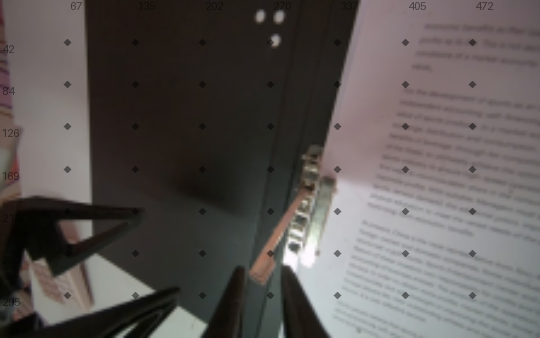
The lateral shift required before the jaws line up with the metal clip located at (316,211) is 45 mm right.
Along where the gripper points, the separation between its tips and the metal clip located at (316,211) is 55 mm.
